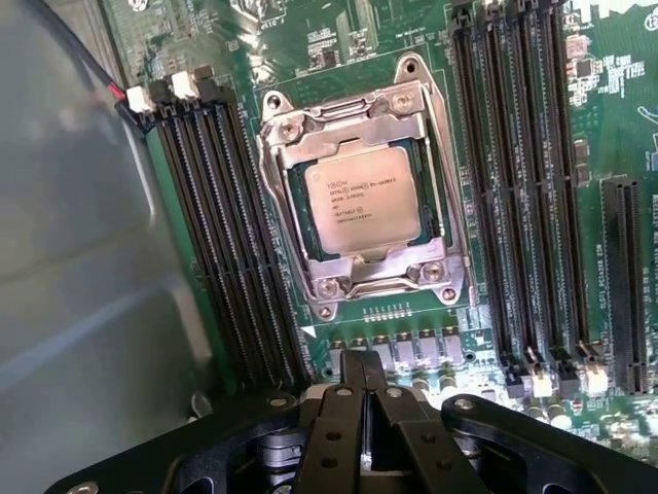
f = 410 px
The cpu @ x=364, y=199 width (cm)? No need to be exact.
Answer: 4 cm
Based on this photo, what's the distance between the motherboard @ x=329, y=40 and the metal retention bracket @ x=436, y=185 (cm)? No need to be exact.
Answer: 7 cm
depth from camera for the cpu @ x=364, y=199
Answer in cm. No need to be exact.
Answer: 17 cm
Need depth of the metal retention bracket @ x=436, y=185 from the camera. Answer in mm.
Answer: 163 mm
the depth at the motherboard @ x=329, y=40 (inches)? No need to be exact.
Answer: 6 in
